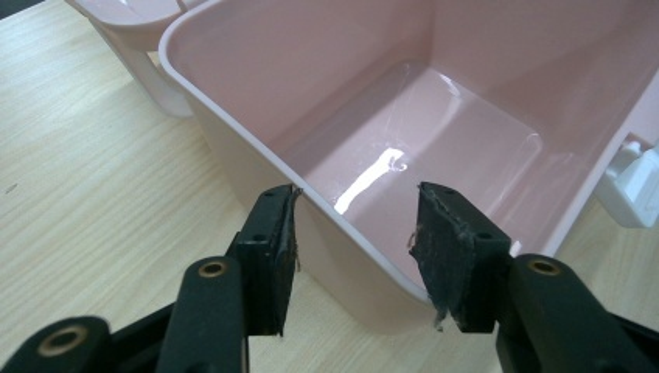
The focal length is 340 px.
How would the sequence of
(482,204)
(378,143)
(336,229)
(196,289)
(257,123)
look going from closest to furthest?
(196,289) < (336,229) < (257,123) < (482,204) < (378,143)

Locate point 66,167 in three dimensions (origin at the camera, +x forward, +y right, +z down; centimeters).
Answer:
(24.9, -19.6, -1.4)

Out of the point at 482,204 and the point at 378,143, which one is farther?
the point at 378,143

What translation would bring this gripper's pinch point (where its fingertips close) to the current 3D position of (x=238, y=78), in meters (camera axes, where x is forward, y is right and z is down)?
(0.064, -0.058, -0.063)

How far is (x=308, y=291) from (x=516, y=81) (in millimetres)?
213

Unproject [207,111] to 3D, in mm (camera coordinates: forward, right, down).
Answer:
(107, -38, -24)

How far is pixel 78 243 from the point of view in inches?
8.73

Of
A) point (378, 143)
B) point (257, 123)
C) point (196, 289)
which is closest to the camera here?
point (196, 289)

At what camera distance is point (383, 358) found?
19.1 cm

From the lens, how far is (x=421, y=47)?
0.930ft

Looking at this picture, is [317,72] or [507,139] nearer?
[317,72]

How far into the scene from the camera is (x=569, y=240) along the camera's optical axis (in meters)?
0.224

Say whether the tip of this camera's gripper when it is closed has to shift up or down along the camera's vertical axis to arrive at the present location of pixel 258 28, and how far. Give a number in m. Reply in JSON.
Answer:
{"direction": "up", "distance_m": 0.085}

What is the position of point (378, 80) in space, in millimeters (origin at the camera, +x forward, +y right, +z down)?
(286, 43, -90)

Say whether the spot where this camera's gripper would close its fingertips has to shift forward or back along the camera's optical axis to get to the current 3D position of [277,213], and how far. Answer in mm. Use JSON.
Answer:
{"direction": "back", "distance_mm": 31}

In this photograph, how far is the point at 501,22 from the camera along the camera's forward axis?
231mm

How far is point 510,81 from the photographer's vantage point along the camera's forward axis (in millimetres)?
253

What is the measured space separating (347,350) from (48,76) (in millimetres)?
336

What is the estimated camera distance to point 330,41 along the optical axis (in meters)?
0.216

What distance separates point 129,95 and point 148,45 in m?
0.145

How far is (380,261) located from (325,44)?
0.546 ft

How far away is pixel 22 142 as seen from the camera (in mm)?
260

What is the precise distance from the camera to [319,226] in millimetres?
99

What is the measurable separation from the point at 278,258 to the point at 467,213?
0.045 metres

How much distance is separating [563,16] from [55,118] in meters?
0.375

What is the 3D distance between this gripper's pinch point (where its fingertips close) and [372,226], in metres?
0.113

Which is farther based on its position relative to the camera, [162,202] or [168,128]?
[168,128]
